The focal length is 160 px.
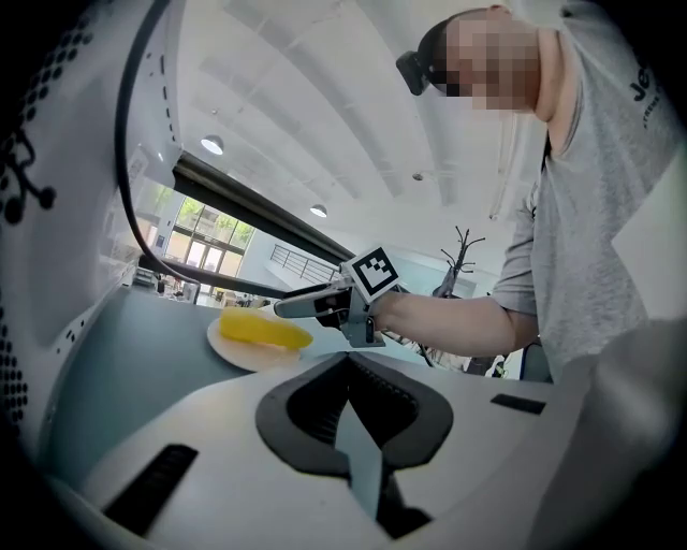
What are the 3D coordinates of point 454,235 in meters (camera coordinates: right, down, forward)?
(2.554, -0.880, 3.308)

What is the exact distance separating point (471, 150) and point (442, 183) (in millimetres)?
973

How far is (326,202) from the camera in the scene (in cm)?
571.2

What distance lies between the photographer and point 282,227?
405 millimetres

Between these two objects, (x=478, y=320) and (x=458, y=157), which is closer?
(x=478, y=320)

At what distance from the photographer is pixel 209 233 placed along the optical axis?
500.5 cm

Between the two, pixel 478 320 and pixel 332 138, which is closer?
pixel 478 320

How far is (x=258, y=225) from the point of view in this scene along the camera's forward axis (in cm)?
36.6

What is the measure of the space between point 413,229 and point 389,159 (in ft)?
5.868

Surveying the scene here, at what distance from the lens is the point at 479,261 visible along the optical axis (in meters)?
2.899

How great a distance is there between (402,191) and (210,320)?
477.4 centimetres

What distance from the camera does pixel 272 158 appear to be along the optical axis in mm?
3856

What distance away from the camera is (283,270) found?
6069 millimetres

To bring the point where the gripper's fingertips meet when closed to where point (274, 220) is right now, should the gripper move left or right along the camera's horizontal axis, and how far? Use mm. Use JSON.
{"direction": "left", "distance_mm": 186}

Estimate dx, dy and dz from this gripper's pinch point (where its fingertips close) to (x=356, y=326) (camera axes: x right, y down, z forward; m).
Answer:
(0.010, 0.025, 0.127)

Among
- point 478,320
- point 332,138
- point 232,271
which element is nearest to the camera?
point 478,320

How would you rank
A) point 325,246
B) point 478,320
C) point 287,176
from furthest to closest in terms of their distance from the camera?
1. point 287,176
2. point 325,246
3. point 478,320

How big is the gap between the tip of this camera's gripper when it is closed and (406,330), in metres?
0.154

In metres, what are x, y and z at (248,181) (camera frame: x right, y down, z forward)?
(-3.420, -3.302, 4.832)

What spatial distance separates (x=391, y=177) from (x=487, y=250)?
9.296ft

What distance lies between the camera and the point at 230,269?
562.6 centimetres

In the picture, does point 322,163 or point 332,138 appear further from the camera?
point 322,163

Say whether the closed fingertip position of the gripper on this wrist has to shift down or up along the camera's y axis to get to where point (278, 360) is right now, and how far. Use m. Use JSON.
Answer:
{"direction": "down", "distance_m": 0.082}

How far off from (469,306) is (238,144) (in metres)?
5.936

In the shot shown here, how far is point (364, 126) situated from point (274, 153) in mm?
2772

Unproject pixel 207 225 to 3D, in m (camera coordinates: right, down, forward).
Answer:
(-5.100, -1.813, 4.868)

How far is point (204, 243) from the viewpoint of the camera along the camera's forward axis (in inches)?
193.18
